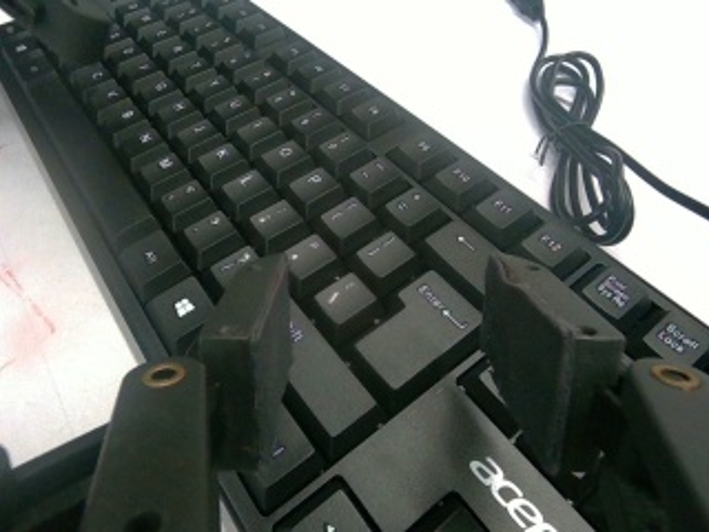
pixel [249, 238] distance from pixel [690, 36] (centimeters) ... 27.1
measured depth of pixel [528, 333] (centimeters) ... 8.1
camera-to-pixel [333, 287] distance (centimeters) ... 13.9
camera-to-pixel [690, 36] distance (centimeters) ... 26.6
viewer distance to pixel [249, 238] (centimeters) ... 15.6
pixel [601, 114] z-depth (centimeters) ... 22.5
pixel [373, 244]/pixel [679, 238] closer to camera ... pixel [373, 244]
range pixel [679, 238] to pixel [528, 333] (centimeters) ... 13.5
